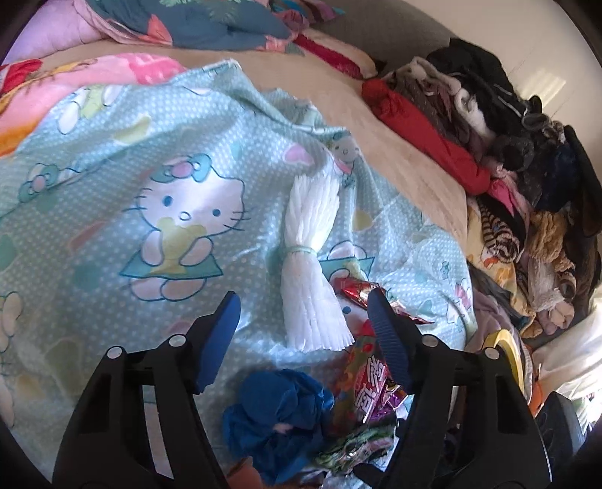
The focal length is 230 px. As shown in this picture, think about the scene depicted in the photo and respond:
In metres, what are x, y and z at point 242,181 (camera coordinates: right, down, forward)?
(-0.050, -0.050, 0.193)

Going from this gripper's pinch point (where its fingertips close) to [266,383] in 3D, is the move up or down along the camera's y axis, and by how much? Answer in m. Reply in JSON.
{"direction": "down", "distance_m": 0.045}

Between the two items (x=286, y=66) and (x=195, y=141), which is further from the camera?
(x=286, y=66)

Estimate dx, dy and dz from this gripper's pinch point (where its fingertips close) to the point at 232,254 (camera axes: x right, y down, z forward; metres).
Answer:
(-0.047, -0.024, 0.023)

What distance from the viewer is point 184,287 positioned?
0.432ft

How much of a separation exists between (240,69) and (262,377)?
1.109 feet

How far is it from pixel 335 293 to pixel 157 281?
134mm

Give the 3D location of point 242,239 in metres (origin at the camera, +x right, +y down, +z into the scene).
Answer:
(-0.042, 0.000, 0.162)

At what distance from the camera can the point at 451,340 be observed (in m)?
0.217

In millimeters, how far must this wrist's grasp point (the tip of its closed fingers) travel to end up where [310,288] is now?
16

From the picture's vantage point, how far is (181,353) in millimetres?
65

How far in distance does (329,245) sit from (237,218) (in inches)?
3.30

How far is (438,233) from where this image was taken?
0.895 ft

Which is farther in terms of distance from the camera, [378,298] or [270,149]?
[270,149]

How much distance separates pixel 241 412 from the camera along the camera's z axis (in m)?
0.100

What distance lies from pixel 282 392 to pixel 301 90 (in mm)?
539

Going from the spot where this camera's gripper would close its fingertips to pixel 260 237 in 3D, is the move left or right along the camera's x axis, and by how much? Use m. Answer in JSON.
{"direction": "left", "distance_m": 0.029}

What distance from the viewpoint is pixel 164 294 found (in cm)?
12.4

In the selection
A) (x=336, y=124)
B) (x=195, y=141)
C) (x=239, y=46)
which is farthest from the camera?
(x=239, y=46)

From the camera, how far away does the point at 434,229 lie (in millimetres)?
274

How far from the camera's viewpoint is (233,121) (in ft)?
0.633

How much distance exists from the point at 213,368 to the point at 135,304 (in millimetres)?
78

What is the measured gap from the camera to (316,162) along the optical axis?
23.7cm

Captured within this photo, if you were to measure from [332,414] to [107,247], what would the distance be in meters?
0.169

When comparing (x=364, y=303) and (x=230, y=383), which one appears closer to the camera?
(x=230, y=383)

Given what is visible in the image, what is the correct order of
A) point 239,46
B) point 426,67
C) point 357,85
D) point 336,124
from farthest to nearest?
point 357,85 > point 426,67 > point 239,46 > point 336,124

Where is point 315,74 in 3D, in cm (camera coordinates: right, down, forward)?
(4.3, -50.2, 57.8)
